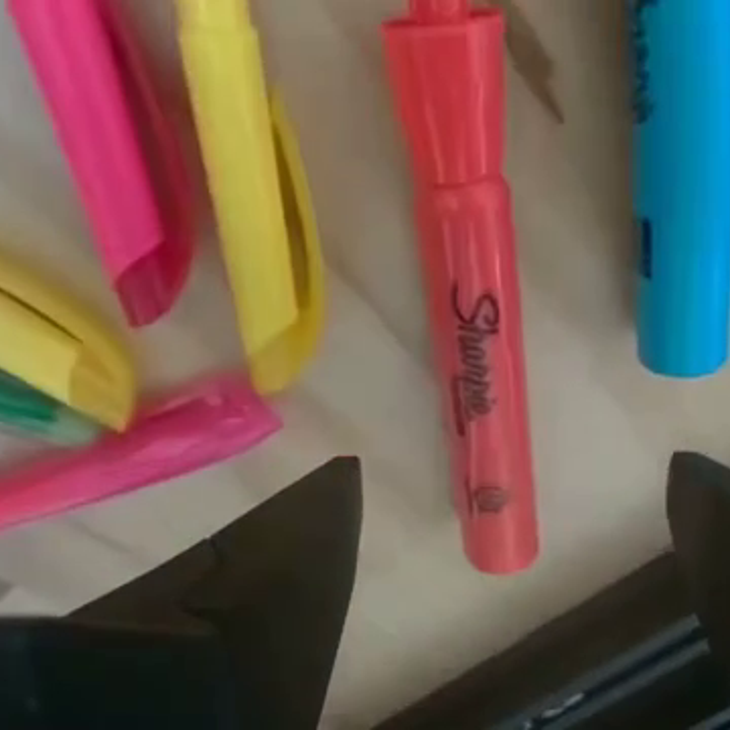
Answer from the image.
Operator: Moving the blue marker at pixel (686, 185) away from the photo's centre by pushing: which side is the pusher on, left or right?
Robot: Left.
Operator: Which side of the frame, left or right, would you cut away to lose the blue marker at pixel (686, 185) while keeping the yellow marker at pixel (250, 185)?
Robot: Right.
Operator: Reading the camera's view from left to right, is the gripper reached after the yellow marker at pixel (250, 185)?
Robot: Yes.
